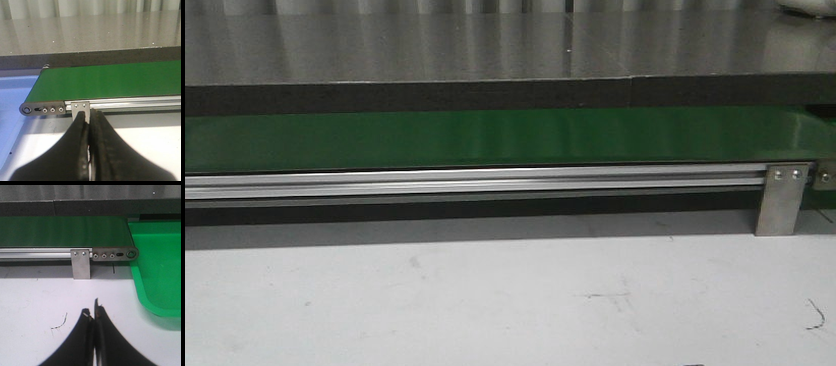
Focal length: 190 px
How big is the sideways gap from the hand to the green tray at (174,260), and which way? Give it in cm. 17.8 cm right.
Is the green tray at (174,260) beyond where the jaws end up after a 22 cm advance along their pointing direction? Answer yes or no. Yes.
